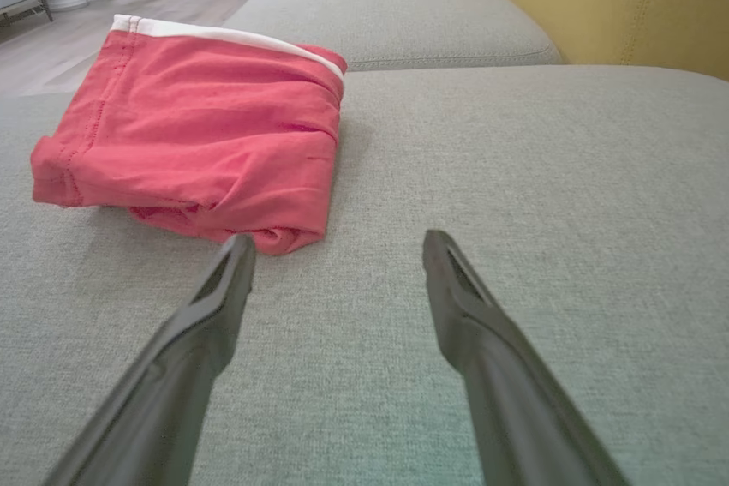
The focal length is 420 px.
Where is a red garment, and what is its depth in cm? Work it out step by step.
Position in the image: (193, 141)
Edge pixels: (72, 101), (334, 159)
Span in pixels = √((334 - 72)² + (159 - 101)²) = 268 px
Real span ≈ 15.1 cm
Depth = focal length · real span / span in pixels = 420 · 15.1 / 268 = 23.7 cm
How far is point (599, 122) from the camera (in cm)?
29.2
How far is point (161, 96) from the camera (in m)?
0.240
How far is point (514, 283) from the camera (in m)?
0.185
